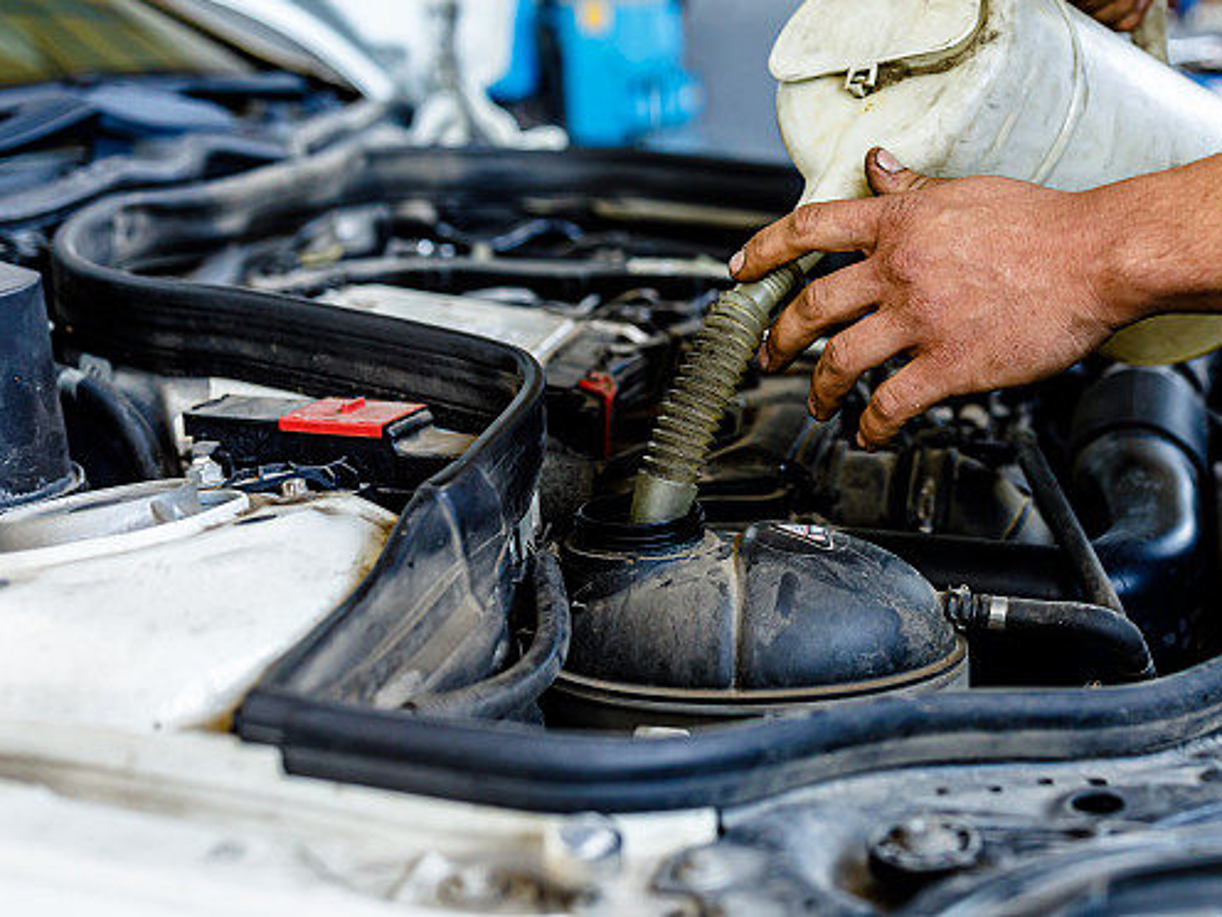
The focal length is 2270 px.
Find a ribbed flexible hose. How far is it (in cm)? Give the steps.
Location: (708, 390)
Edges: (639, 521), (809, 255)
Size in the image = √((809 − 639)² + (521 − 255)²) = 316 px
Real size ≈ 12.5 cm
Depth = focal length × real size / size in the image = 2270 × 12.5 / 316 = 89.8 cm
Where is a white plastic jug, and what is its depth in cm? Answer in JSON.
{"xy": [989, 94], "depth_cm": 95.3}
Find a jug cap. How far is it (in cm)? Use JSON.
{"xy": [885, 18], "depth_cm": 95.6}
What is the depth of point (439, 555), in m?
0.801
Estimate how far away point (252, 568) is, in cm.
78.9
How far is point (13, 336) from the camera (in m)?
0.911
